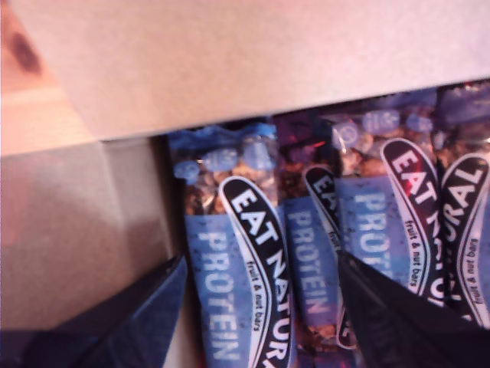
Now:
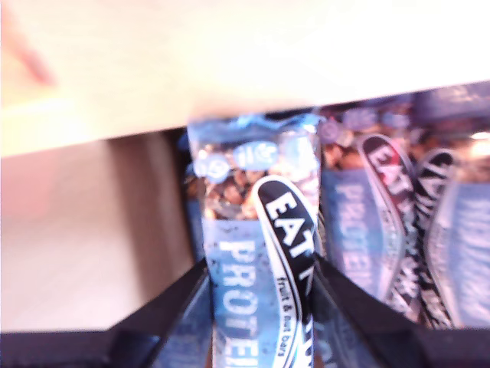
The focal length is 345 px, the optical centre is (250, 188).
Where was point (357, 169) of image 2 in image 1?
[378, 177]
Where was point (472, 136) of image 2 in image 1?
out of view
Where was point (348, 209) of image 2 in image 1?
[368, 220]
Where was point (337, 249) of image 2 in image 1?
hidden
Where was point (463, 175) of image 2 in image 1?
out of view
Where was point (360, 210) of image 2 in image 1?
[382, 221]
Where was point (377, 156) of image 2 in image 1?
[401, 162]
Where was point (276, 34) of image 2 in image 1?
out of view
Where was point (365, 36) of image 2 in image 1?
out of view
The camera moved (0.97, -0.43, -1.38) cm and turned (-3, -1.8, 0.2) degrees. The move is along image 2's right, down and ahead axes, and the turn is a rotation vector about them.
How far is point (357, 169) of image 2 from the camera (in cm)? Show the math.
Same point in image 1: (378, 177)
Lens distortion: small
Without the rotation = (378, 177) rotated by (3, 1.8, -0.2) degrees = (391, 158)
Shift in x = 391 - 357 = 34 px
Pixels from centre = 391 - 250 = 141 px
Depth = (focal length · move right - pixels from centre · move ahead) / shift = (345 · 0.97 - 141 · (-1.38)) / 34 = (334.65 - (-194.58)) / 34 = 529.23 / 34 = 15.6 cm
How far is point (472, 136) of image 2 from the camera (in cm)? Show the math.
Same point in image 1: out of view, so can't triangulate
Depth ≈ 13.8 cm
